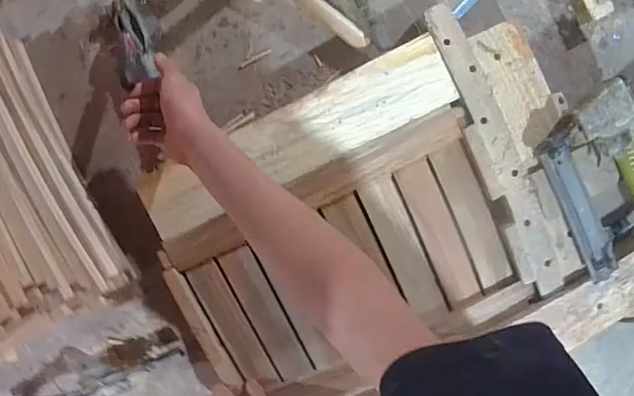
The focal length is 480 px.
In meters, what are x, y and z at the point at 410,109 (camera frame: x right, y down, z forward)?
(0.117, -0.109, 0.587)

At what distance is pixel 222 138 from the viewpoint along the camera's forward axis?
451 mm

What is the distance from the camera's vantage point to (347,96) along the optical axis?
1.924 ft

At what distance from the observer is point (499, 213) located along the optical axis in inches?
23.99

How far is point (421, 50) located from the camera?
0.58m

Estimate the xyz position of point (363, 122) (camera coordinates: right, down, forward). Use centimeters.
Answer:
(5.8, -9.3, 59.2)

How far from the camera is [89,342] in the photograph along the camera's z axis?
70.1 centimetres

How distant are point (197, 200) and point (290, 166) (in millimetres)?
128

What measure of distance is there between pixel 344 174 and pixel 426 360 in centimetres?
33.7

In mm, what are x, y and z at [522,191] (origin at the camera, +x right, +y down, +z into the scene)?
(271, -6, 597)

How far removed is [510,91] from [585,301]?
12.38 inches

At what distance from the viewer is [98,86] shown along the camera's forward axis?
0.65m

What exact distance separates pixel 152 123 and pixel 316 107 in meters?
0.20

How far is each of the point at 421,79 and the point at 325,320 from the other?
1.116ft

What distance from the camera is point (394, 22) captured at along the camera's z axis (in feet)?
2.00

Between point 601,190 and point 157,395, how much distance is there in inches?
29.43

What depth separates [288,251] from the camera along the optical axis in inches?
15.58

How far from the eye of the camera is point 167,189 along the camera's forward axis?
1.998ft
